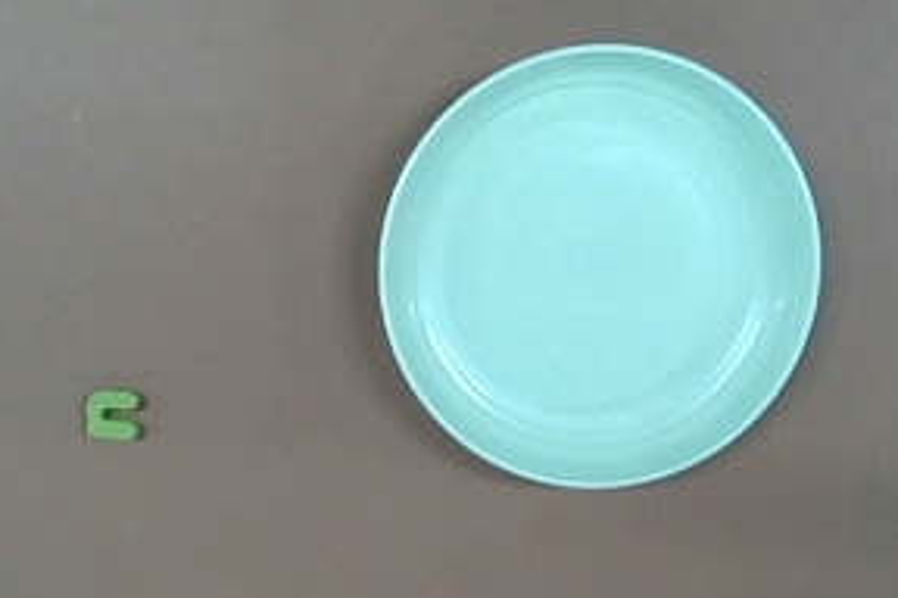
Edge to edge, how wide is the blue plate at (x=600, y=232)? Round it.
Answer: Approximately 0.20 m.
